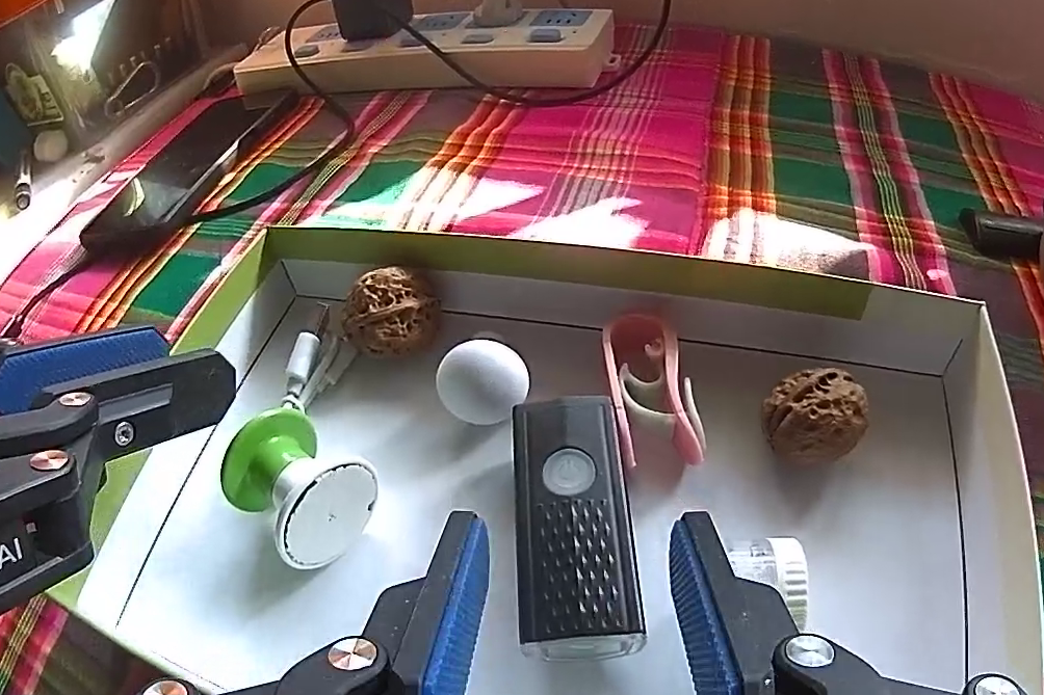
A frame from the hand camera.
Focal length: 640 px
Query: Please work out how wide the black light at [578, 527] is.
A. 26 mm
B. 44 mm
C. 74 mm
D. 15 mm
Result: A.
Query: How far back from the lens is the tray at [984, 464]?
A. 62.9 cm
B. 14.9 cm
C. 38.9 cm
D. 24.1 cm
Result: B.
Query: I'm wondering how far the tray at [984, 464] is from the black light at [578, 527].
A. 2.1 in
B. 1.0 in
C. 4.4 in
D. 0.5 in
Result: C.
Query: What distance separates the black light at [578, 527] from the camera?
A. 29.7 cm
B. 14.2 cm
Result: B.
